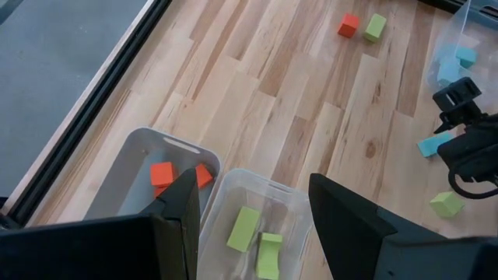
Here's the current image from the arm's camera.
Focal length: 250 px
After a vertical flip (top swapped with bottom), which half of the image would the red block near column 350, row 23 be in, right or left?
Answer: right
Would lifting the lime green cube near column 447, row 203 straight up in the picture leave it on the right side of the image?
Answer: yes
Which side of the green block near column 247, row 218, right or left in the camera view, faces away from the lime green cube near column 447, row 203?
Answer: left
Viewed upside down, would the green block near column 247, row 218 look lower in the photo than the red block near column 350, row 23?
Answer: no
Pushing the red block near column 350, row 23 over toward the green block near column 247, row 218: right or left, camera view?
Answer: left
